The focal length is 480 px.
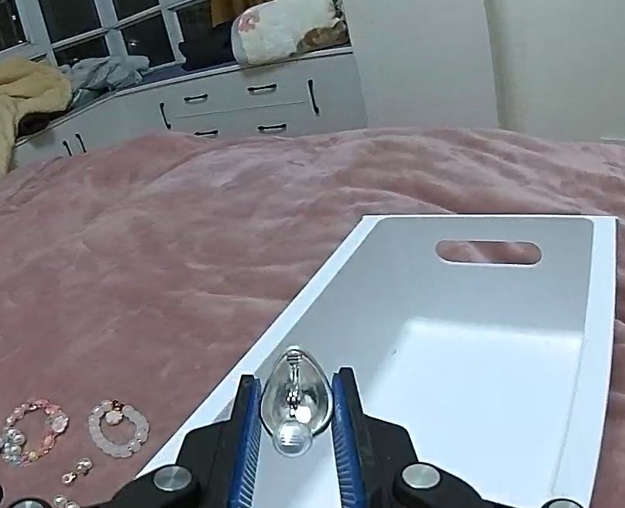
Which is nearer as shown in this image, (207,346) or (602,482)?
(602,482)

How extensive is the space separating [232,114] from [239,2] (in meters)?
0.698

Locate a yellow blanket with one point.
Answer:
(5, 114)

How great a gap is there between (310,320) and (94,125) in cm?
218.0

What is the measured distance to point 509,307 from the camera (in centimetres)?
33.1

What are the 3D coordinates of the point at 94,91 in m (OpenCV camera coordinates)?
(-1.090, -0.825, 2.125)

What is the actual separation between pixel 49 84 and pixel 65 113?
0.197m

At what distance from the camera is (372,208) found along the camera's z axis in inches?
21.37

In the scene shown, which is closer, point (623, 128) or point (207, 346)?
point (207, 346)

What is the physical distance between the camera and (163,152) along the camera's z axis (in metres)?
0.910

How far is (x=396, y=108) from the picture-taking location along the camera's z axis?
4.139 feet

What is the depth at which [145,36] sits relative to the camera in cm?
263.3

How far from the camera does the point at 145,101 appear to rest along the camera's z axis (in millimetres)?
2092

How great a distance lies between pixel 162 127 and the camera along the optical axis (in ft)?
6.933

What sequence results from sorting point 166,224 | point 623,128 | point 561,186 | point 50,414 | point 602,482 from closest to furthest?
point 602,482, point 50,414, point 561,186, point 166,224, point 623,128

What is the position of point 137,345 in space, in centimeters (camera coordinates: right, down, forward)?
(-17.2, 9.0, 44.1)

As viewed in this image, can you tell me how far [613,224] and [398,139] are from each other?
0.483 meters

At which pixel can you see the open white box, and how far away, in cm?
(500, 370), 31.3 cm

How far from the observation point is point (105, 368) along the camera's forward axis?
0.421 m
